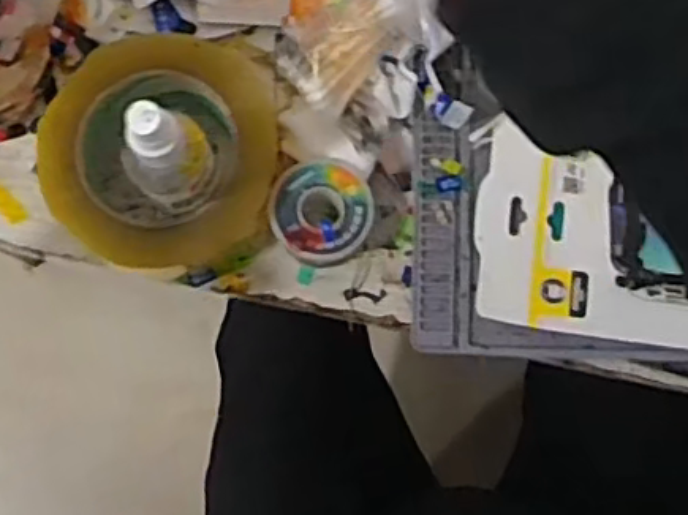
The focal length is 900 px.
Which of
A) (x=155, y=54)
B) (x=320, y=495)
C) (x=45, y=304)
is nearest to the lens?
(x=155, y=54)

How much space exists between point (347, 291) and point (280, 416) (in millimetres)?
300

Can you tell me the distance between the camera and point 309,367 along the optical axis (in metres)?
0.779

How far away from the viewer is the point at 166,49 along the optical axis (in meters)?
0.465

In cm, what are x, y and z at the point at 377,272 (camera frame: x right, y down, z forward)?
(1.9, 0.8, 49.9)

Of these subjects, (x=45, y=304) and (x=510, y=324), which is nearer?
(x=510, y=324)

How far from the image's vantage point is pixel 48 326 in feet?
4.125

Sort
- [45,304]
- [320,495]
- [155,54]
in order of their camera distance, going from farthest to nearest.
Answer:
[45,304] → [320,495] → [155,54]

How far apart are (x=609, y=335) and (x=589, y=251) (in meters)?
0.047

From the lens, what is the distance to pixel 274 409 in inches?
30.25

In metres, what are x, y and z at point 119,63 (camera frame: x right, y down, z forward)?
(-0.115, -0.099, 0.462)

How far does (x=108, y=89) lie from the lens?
46.3cm

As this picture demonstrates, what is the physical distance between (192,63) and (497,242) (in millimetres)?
189

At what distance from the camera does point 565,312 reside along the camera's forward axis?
0.482 metres

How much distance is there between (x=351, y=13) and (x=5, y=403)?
38.18 inches

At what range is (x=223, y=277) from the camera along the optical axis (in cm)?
49.5

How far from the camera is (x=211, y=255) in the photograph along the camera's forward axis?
0.478m

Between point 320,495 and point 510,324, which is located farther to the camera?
point 320,495

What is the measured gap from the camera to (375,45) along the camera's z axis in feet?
1.599

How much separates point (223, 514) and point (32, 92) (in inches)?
16.06

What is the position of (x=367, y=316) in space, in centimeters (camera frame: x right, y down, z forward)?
(1.3, 3.3, 49.6)

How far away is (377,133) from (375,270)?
0.249 feet

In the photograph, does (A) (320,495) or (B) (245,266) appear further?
(A) (320,495)
